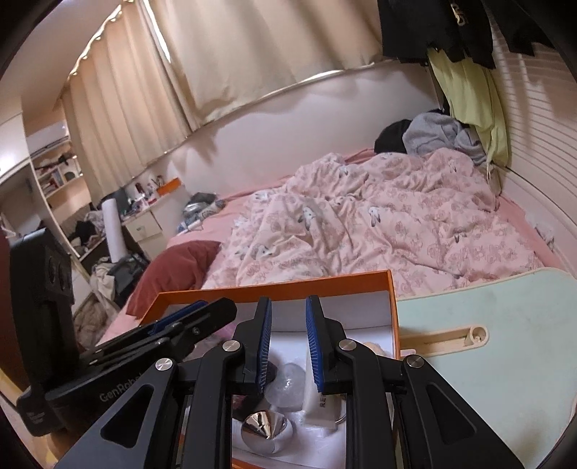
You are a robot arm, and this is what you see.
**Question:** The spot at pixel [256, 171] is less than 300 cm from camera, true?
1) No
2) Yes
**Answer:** 2)

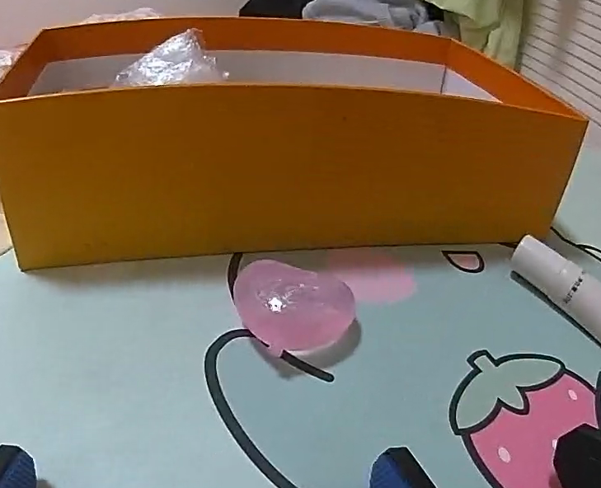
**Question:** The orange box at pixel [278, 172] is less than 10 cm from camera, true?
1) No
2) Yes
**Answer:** 1)

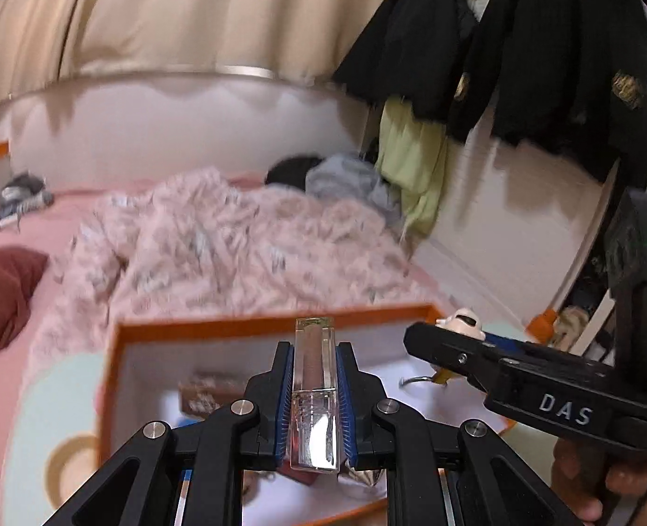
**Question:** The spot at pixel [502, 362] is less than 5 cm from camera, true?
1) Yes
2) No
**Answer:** 2)

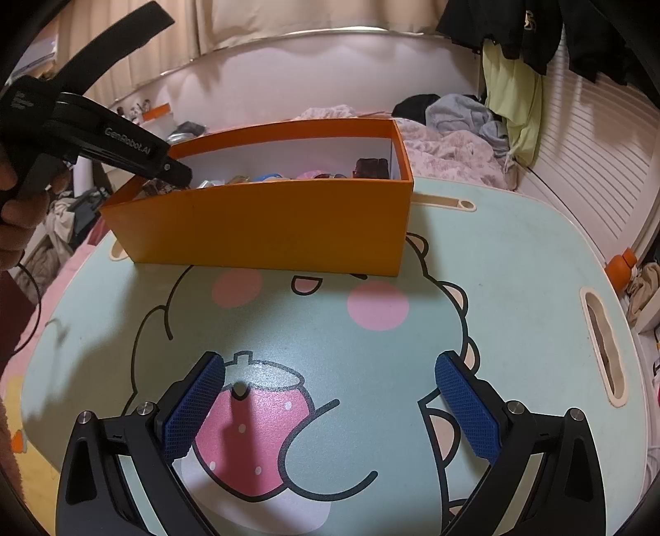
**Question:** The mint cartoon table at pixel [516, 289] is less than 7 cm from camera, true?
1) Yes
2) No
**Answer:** 2)

